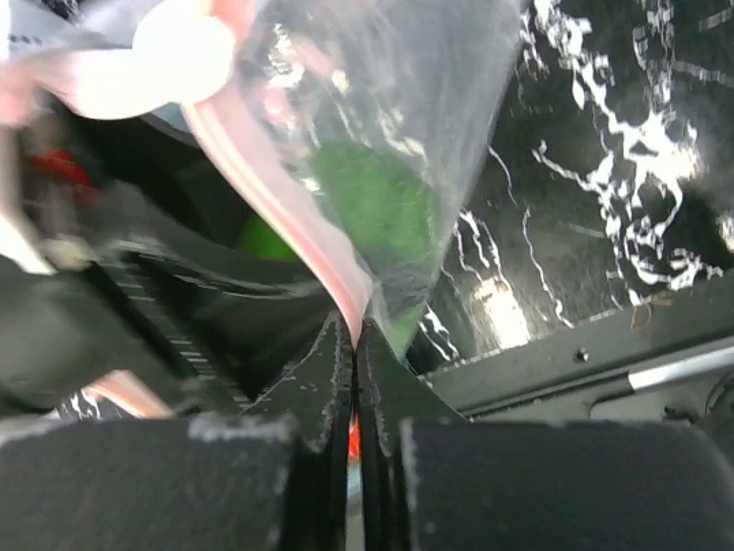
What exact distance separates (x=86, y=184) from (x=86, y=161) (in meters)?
0.01

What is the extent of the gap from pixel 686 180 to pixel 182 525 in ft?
1.20

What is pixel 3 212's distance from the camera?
11.8cm

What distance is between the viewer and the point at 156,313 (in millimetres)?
150

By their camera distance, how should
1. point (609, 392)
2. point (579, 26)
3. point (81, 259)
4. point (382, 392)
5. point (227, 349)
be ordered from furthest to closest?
point (609, 392) → point (579, 26) → point (227, 349) → point (81, 259) → point (382, 392)

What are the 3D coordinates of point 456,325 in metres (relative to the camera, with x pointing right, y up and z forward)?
(0.071, -0.039, 0.426)

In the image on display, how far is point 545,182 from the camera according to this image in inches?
14.55

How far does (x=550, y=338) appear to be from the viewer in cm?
39.1

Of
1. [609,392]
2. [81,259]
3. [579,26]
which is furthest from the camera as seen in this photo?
[609,392]

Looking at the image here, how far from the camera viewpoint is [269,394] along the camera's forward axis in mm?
92

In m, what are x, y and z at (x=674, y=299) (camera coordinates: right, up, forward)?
(0.198, -0.015, 0.343)

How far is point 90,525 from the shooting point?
3.1 centimetres

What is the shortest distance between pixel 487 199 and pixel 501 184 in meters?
0.01

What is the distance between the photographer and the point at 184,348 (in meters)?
0.16

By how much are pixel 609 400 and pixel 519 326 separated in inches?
3.07

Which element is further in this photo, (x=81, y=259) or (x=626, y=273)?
(x=626, y=273)

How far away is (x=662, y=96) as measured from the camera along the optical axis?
32.3 centimetres

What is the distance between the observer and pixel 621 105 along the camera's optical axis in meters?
0.34

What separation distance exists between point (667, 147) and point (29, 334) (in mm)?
346

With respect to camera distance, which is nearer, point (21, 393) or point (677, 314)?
point (21, 393)

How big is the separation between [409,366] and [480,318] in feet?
0.25

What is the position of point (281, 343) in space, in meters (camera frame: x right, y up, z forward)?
(-0.028, -0.022, 0.178)

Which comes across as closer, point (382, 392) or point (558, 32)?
point (382, 392)
